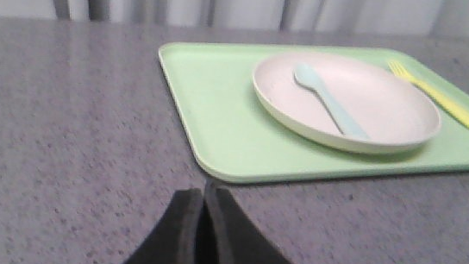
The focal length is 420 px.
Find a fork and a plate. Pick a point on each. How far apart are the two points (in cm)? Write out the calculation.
Fork: at (453, 107), depth ≈ 50.8 cm
Plate: at (399, 116), depth ≈ 46.5 cm
Gap across the image ≈ 8.4 cm
Depth gap = 50.8 − 46.5 = 4.3 cm
Distance = √(gap across the image² + depth gap²) = √(8.4² + 4.3²) = 9.4 cm
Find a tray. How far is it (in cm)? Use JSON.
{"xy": [238, 142], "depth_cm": 40.0}
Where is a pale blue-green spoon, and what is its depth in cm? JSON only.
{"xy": [307, 78], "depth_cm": 51.0}
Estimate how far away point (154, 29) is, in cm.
62.5
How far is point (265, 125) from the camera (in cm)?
43.3
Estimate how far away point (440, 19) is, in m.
0.767
